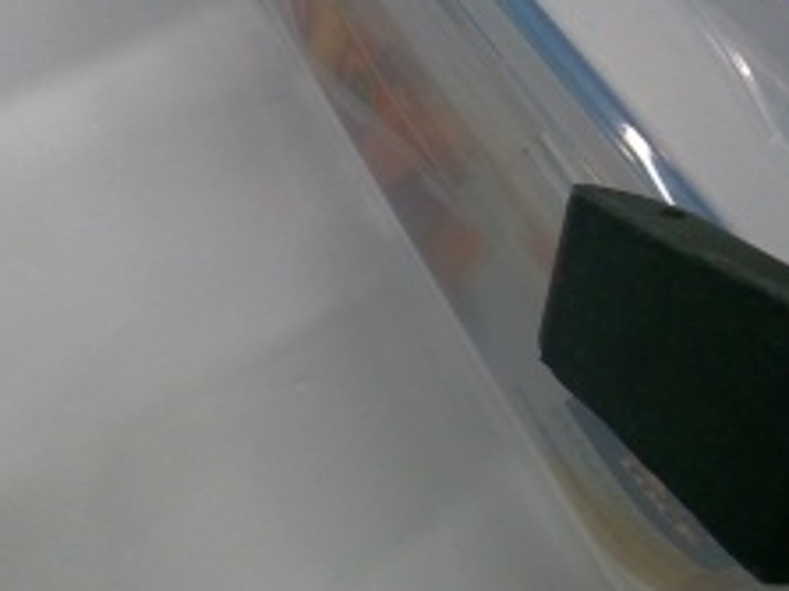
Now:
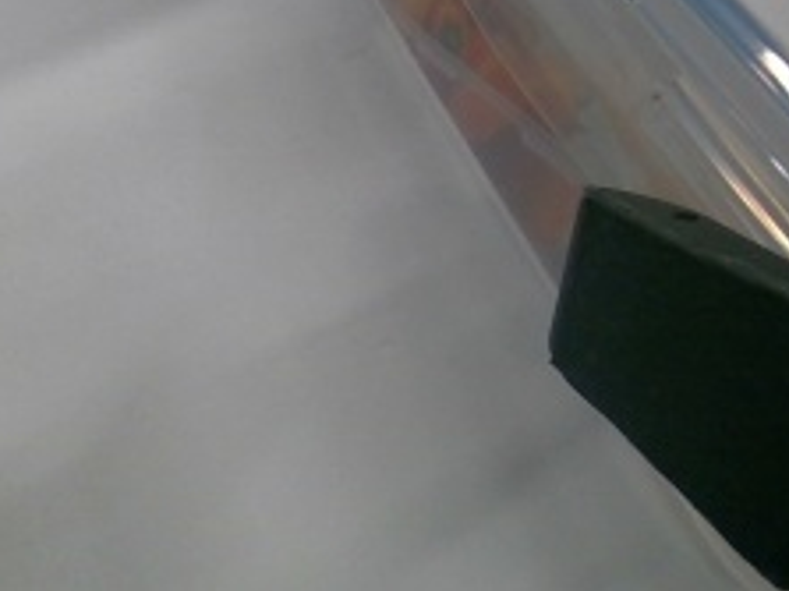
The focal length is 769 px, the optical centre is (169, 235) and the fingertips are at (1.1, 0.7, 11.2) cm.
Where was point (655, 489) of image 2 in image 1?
[552, 511]
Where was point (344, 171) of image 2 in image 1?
[267, 210]
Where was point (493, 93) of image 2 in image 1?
[396, 139]
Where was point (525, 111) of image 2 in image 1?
[422, 157]
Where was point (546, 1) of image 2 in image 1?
[433, 58]
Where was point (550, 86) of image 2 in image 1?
[440, 136]
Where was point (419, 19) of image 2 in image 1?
[331, 67]
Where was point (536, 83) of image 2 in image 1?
[428, 132]
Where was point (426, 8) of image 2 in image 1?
[337, 58]
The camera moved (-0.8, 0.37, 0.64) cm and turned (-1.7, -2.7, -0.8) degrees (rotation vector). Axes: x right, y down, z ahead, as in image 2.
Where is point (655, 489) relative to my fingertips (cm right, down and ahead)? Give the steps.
Same point in image 1: (552, 511)
Lens distortion: small
Corrected for the turn = (552, 511) rotated by (1.7, 2.7, 0.8) degrees = (590, 498)
Shift in x = 590 - 655 = -65 px
Pixels from centre = 590 - 169 = 421 px
Depth = (focal length · move right - pixels from centre · move ahead) / shift = (769 · (-0.8) - 421 · 0.64) / (-65) = (-615.2 - 269.44) / (-65) = -884.64 / (-65) = 13.6 cm
Right of the camera ≈ 8.7 cm
Down from the camera ≈ 4.6 cm
Offset = (right, down, depth) - fingertips = (8.7, 4.6, 13.6) - (1.1, 0.7, 11.2) = (7.6, 3.9, 2.4) cm
If I closed now, would that point be between the fingertips? no
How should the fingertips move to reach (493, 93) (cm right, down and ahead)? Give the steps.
Same point in image 1: (396, 139)
Lens distortion: small
Corrected for the turn = (396, 139) rotated by (1.7, 2.7, 0.8) degrees = (439, 118)
Shift in x = 439 - 493 = -54 px
Pixels from centre = 439 - 169 = 270 px
Depth = (focal length · move right - pixels from centre · move ahead) / shift = (769 · (-0.8) - 270 · 0.64) / (-54) = (-615.2 - 172.8) / (-54) = -788 / (-54) = 14.6 cm
Right of the camera = (x - centre x) · depth / focal length = (493 - 169) · 14.6 / 769 = 6.2 cm
Down from the camera = (y - centre y) · depth / focal length = (93 - 235) · 14.6 / 769 = -2.7 cm
Offset = (right, down, depth) - fingertips = (6.2, -2.7, 14.6) - (1.1, 0.7, 11.2) = (5.1, -3.4, 3.4) cm
If I closed now, would that point be between the fingertips? no
